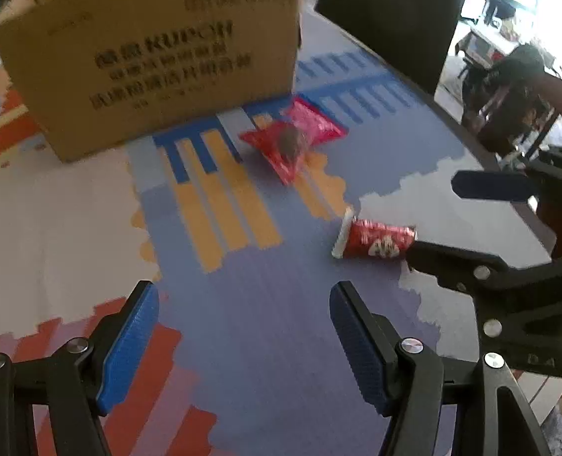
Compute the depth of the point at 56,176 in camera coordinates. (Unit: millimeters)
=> Roughly 216 mm from the viewpoint.
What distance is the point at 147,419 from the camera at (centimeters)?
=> Looks like 14.2 cm.
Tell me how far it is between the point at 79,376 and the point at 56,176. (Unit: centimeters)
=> It's about 23.2 cm.
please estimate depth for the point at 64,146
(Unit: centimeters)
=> Depth: 20.3 cm.
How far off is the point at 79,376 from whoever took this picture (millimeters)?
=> About 59 mm.
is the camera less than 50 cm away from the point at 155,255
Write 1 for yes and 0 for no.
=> 1
